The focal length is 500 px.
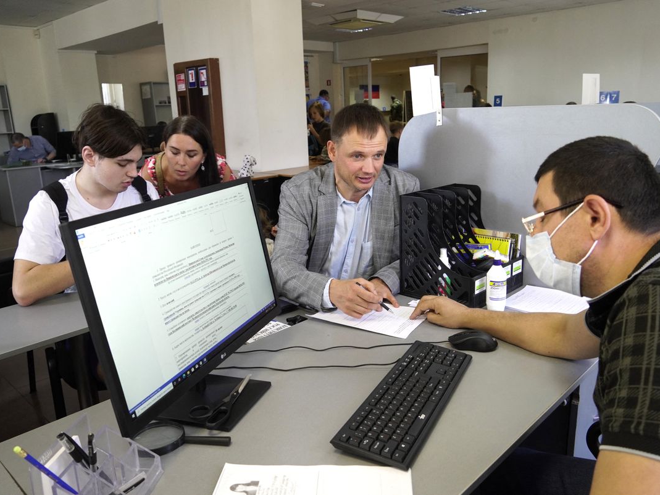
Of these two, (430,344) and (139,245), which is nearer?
(139,245)

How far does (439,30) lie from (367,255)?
8.93 meters

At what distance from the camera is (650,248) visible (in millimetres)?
874

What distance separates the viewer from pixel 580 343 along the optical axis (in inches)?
45.9

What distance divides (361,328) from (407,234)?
422mm

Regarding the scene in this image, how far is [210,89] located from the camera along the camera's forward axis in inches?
207

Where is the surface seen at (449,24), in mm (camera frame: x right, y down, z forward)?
(2257, -4189, 9294)

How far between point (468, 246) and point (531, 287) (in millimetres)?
273

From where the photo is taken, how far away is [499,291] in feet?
4.87

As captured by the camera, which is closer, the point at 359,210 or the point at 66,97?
the point at 359,210

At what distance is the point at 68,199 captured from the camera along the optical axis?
1.89m

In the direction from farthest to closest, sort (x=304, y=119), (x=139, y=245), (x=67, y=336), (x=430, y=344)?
1. (x=304, y=119)
2. (x=67, y=336)
3. (x=430, y=344)
4. (x=139, y=245)

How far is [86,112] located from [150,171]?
0.99 meters

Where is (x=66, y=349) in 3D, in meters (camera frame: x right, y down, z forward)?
(-0.99, 0.39, 1.90)

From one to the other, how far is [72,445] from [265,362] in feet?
1.81

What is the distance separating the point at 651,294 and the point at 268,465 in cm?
68

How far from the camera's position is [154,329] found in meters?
0.88

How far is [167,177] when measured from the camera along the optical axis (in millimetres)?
2860

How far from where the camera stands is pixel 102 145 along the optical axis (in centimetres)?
187

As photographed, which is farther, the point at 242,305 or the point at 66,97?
the point at 66,97

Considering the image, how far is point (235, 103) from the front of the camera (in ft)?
17.2

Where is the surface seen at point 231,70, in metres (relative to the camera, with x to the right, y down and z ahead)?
(-1.02, -1.82, 5.15)

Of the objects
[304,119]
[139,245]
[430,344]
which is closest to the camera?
[139,245]
